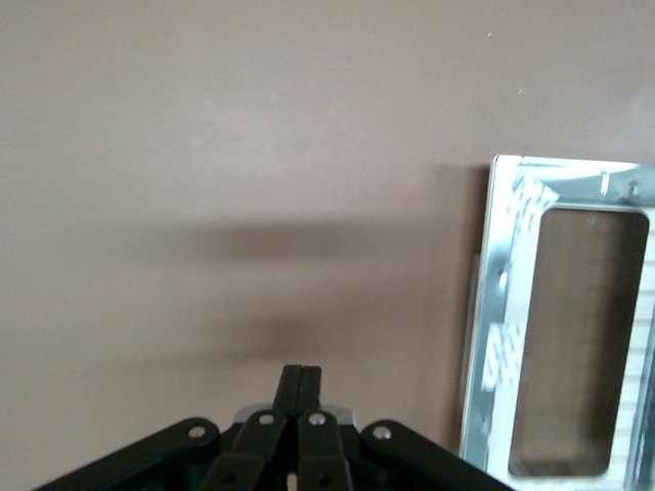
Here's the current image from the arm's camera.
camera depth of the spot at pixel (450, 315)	32.8 centimetres.
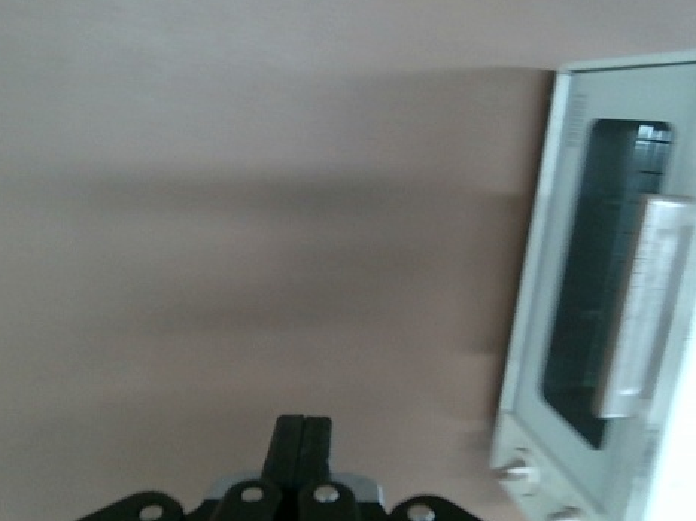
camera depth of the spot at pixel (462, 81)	46.0 centimetres.
